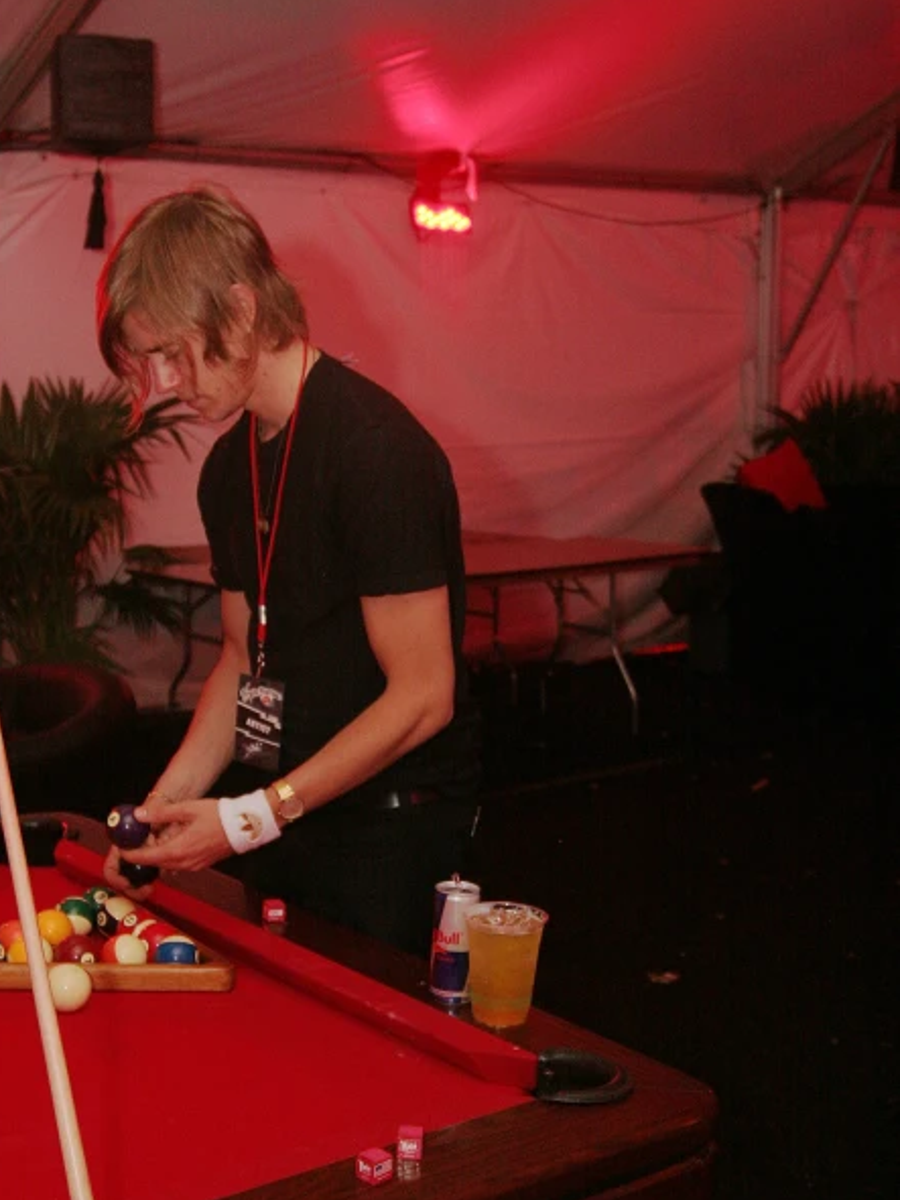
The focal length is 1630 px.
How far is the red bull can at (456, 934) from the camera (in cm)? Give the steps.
Edges: (458, 876), (447, 1007)
Real span ≈ 13.4 cm
Apparent span = √((458 - 447)² + (1007 - 876)²) = 131 px
Depth = focal length × real span / apparent span = 1630 × 13.4 / 131 = 166.7 cm
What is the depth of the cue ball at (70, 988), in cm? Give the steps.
Edges: (70, 963), (70, 1013)
Real span ≈ 5.2 cm
Apparent span = 1013 - 963 = 50 px
Depth = focal length × real span / apparent span = 1630 × 5.2 / 50 = 169.5 cm
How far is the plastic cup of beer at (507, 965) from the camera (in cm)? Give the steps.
Edges: (511, 902), (487, 1028)
Real span ≈ 12.6 cm
Apparent span = √((511 - 487)² + (1028 - 902)²) = 128 px
Depth = focal length × real span / apparent span = 1630 × 12.6 / 128 = 160.5 cm
